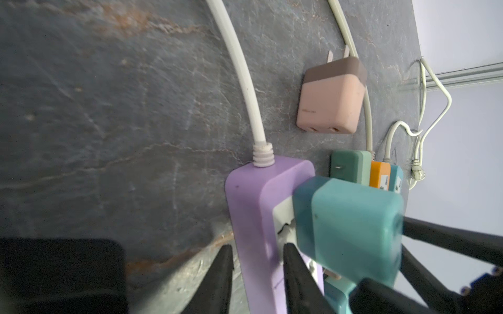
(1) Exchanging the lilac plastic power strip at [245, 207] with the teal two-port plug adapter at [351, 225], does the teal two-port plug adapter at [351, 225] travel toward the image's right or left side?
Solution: left
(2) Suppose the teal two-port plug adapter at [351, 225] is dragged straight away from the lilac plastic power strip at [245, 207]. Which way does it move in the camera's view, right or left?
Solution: right
